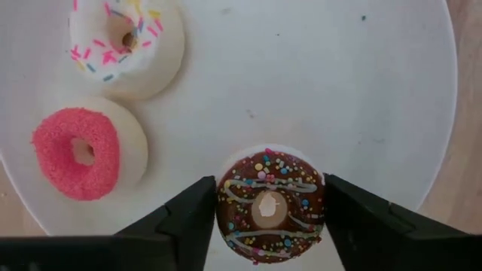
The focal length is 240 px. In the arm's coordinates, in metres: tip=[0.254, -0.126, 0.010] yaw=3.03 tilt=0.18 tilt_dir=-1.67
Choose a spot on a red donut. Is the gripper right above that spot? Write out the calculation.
Red donut: at (79, 153)
Going straight down, the gripper lands at: (265, 180)
Gap right in the image ≈ -0.087 m
Gap up in the image ≈ 0.011 m
Image right, in the arm's axes = (cos(yaw), sin(yaw)) = (cos(3.03), sin(3.03)) = (-0.994, 0.111)
Image up, in the arm's axes = (-sin(yaw), cos(yaw)) = (-0.111, -0.994)
Move = gap right × image right + gap up × image up = -0.087 × (-0.994, 0.111) + 0.011 × (-0.111, -0.994) = (0.085, -0.021) m
New position = tip + move = (0.254, -0.126) + (0.085, -0.021) = (0.339, -0.147) m
Length of the move = √(0.085² + (-0.021)²) = 0.088 m
Lined up (within 0.02 m)? 0.088 ≥ 0.02, so no
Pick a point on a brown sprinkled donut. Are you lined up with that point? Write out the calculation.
Brown sprinkled donut: at (269, 208)
Going straight down, the gripper lands at: (265, 180)
Gap right in the image ≈ 0.000 m
Gap up in the image ≈ -0.005 m
Image right, in the arm's axes = (cos(yaw), sin(yaw)) = (cos(3.03), sin(3.03)) = (-0.994, 0.111)
Image up, in the arm's axes = (-sin(yaw), cos(yaw)) = (-0.111, -0.994)
Move = gap right × image right + gap up × image up = 0.000 × (-0.994, 0.111) + (-0.005) × (-0.111, -0.994) = (0.001, 0.005) m
New position = tip + move = (0.254, -0.126) + (0.001, 0.005) = (0.255, -0.121) m
Length of the move = √(0.001² + 0.005²) = 0.005 m
Lined up (within 0.02 m)? 0.005 < 0.02, so yes
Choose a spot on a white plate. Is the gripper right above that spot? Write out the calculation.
White plate: at (361, 89)
Going straight down, the gripper lands at: (265, 180)
Gap right in the image ≈ 0.042 m
Gap up in the image ≈ 0.040 m
Image right, in the arm's axes = (cos(yaw), sin(yaw)) = (cos(3.03), sin(3.03)) = (-0.994, 0.111)
Image up, in the arm's axes = (-sin(yaw), cos(yaw)) = (-0.111, -0.994)
Move = gap right × image right + gap up × image up = 0.042 × (-0.994, 0.111) + 0.040 × (-0.111, -0.994) = (-0.046, -0.035) m
New position = tip + move = (0.254, -0.126) + (-0.046, -0.035) = (0.208, -0.161) m
Length of the move = √((-0.046)² + (-0.035)²) = 0.058 m
Lined up (within 0.02 m)? 0.058 ≥ 0.02, so no
